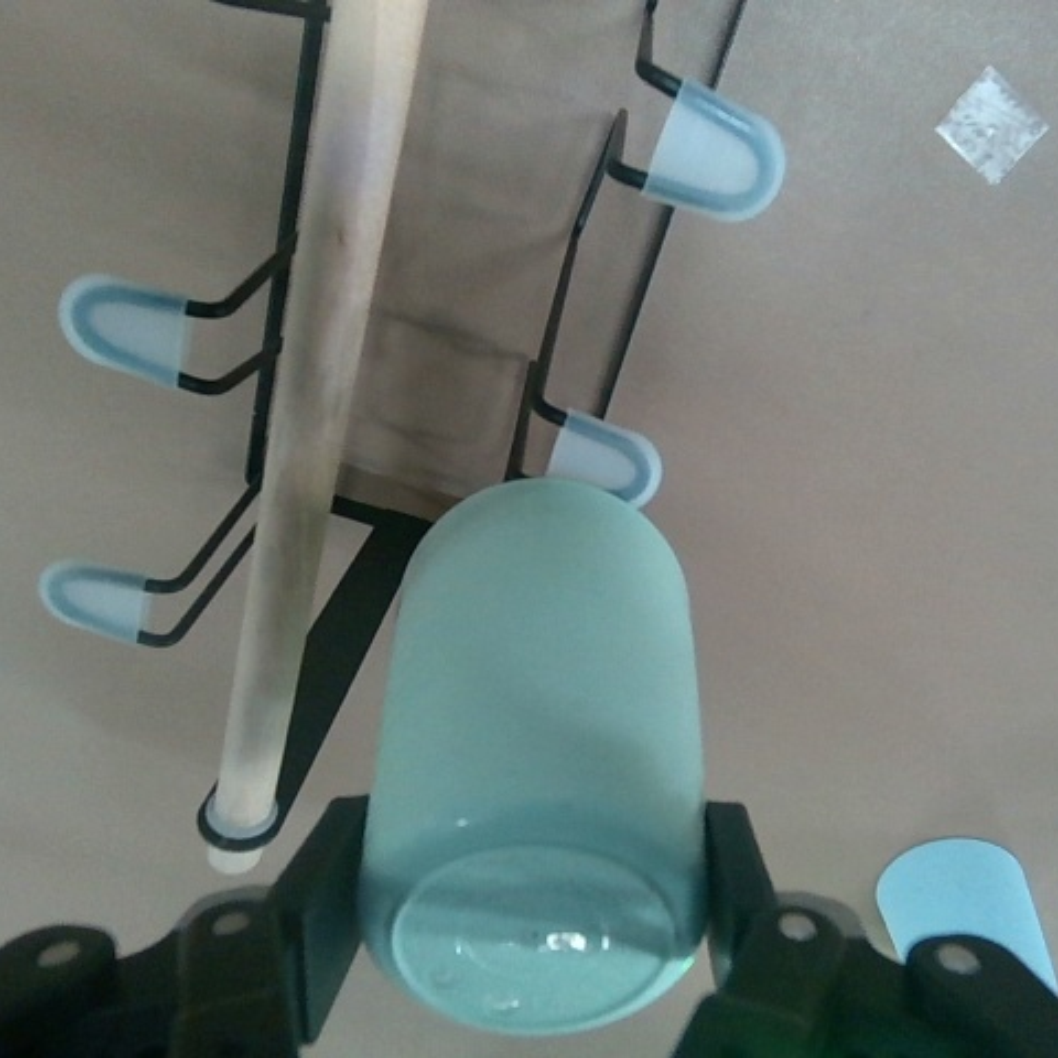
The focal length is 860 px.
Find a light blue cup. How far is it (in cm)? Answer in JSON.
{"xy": [534, 832], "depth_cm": 12.0}
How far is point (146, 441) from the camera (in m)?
0.349
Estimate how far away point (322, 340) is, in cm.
14.7
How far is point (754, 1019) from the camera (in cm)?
9.0
